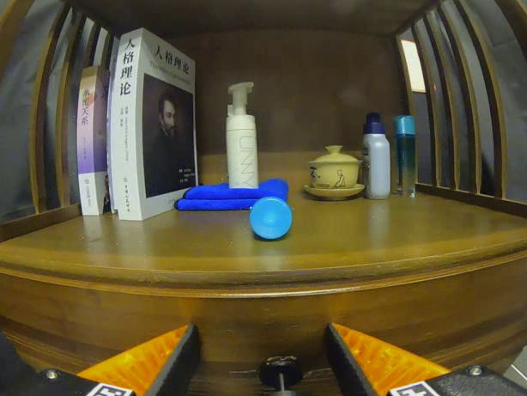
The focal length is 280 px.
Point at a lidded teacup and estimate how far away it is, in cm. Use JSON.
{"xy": [335, 171], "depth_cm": 35.7}
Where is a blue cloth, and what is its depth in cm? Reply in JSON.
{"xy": [230, 195], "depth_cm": 34.4}
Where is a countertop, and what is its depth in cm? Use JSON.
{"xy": [391, 237], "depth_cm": 18.8}
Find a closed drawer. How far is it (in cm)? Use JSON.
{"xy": [270, 319], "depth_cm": 13.9}
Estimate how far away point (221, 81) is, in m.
0.450
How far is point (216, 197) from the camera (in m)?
0.346
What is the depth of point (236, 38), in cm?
42.9
